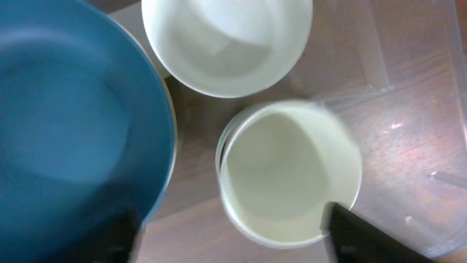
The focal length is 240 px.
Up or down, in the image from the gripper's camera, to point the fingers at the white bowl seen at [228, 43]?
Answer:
Up.
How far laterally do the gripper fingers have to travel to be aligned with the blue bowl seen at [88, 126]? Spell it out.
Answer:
Left by thirteen centimetres.
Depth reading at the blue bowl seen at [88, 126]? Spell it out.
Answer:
Twenty-one centimetres.
